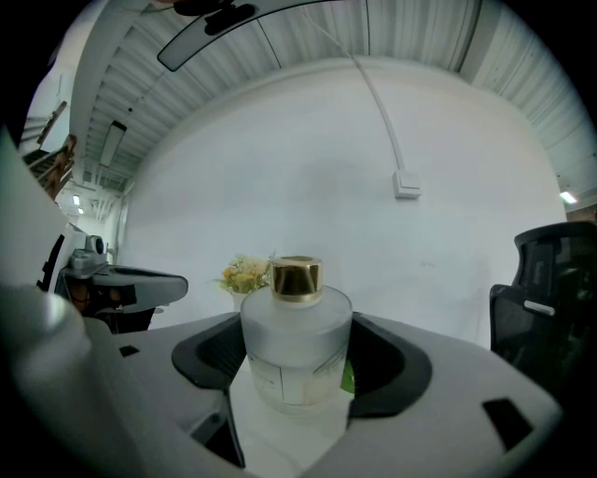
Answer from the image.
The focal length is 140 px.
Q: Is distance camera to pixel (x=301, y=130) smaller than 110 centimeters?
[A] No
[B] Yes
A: B
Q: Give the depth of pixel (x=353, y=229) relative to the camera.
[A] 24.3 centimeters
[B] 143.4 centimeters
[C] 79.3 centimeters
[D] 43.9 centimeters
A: D
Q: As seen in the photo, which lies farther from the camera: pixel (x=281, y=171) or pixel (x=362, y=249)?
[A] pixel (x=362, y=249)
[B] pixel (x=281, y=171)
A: B
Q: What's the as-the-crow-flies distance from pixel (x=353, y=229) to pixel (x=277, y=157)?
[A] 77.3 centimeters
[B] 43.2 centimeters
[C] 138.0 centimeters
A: B
